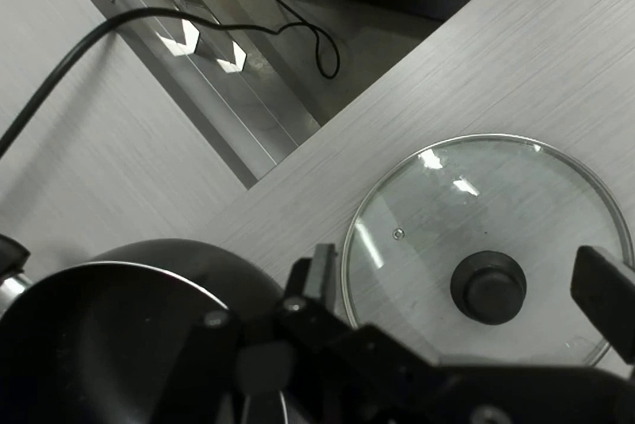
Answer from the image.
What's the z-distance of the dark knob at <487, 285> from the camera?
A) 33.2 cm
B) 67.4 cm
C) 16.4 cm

A

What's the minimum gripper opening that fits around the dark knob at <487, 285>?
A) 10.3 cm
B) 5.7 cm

B

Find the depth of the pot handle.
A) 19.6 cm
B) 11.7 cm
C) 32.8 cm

C

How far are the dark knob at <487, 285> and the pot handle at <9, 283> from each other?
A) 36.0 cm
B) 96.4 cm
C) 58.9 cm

A

